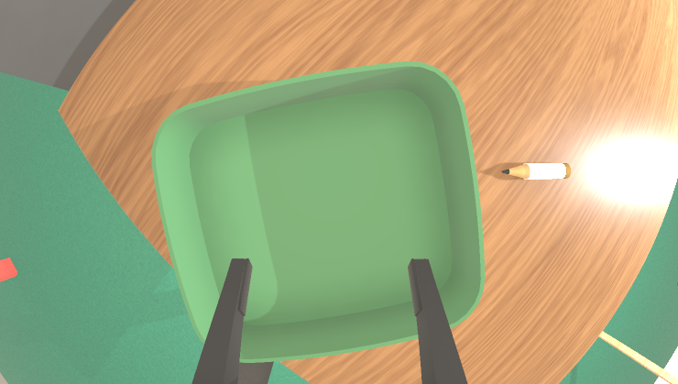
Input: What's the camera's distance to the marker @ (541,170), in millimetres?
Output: About 220 millimetres.
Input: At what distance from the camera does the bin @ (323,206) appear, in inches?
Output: About 9.0 inches.
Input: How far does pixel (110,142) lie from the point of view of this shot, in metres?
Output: About 0.219 metres.
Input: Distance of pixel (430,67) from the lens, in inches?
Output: About 6.7 inches.
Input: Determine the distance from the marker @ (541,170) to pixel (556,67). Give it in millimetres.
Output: About 125 millimetres.
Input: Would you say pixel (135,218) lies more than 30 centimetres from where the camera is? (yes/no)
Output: No.
